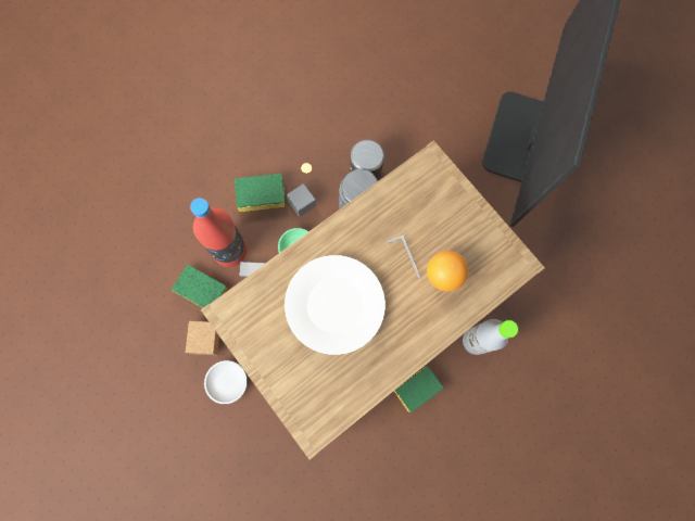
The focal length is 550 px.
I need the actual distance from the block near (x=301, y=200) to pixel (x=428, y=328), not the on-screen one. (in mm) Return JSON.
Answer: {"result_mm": 454}
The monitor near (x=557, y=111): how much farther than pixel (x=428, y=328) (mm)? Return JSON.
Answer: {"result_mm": 152}
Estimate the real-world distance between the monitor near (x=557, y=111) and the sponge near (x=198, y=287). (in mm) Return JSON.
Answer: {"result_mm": 823}
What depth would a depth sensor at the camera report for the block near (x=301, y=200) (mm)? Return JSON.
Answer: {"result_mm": 1229}
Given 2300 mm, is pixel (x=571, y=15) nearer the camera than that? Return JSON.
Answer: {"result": true}
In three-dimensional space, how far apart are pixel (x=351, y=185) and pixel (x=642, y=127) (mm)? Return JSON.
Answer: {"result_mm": 756}
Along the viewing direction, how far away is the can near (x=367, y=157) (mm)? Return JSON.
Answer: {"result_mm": 1190}
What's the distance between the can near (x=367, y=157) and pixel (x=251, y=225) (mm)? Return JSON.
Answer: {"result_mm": 306}
